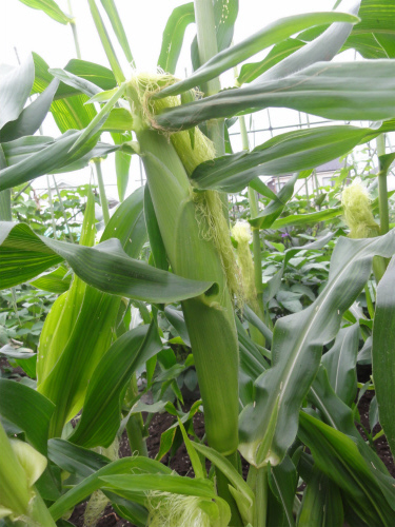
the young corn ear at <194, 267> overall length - 282 mm
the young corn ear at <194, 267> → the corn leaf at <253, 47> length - 156 mm
